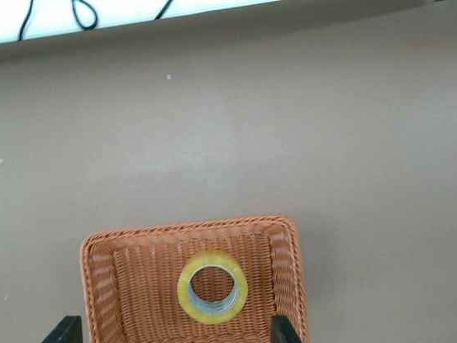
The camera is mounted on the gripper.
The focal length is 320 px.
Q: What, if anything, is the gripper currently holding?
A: Nothing.
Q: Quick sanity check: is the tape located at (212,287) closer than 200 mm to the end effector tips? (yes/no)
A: no
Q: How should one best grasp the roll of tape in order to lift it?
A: Grip it gently across its outer edges.
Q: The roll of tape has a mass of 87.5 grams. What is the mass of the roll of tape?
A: The roll of tape has a mass of 87.5 grams.
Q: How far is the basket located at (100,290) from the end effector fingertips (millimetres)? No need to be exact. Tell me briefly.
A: approx 401 mm
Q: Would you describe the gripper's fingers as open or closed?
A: Open.
